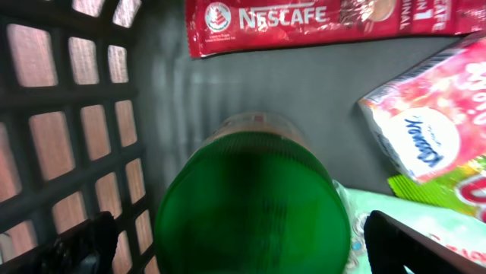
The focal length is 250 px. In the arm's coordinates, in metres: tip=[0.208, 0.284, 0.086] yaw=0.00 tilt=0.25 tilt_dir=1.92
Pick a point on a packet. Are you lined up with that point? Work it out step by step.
Packet: pixel (231, 26)
Spot straight below the gripper: (241, 224)
Offset right in the image ≈ -0.012 m
Offset up in the image ≈ 0.084 m
Image right, in the arm's axes = (cos(yaw), sin(yaw)) = (cos(0.00), sin(0.00)) = (1.000, 0.000)
Image up, in the arm's axes = (-sin(yaw), cos(yaw)) = (0.000, 1.000)
Move = offset right * image right + offset up * image up = -0.012 * (1.000, 0.000) + 0.084 * (0.000, 1.000) = (-0.012, 0.084) m
Goal = tip + move = (0.208, 0.284) + (-0.012, 0.084) = (0.196, 0.368) m
Length of the move = sqrt((-0.012)^2 + 0.084^2) = 0.085 m
Lined up (within 0.02 m)? 0.085 >= 0.02, so no
